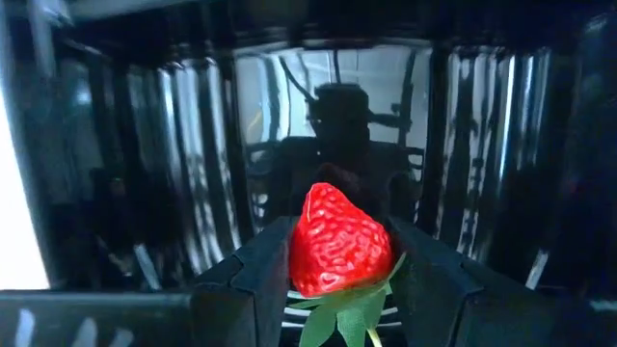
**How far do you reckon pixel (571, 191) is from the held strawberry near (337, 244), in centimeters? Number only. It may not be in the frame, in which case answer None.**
6.9

